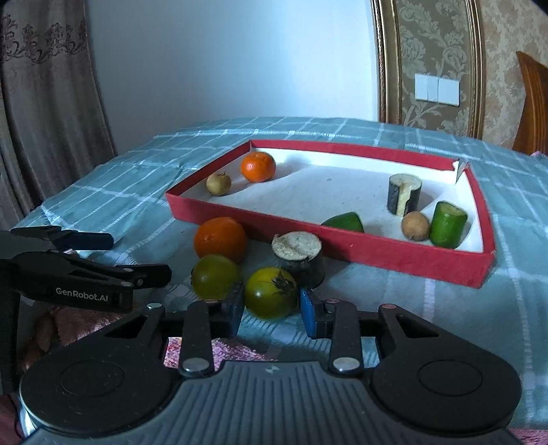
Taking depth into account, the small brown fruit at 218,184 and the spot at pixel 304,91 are 73.2 centimetres apart.
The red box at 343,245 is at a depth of 18.6 centimetres.
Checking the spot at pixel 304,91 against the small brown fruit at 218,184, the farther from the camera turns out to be the spot at pixel 304,91.
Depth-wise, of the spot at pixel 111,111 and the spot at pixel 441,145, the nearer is the spot at pixel 441,145.
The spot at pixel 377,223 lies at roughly 23.3 centimetres from the camera.
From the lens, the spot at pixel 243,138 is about 53.6 centimetres away.
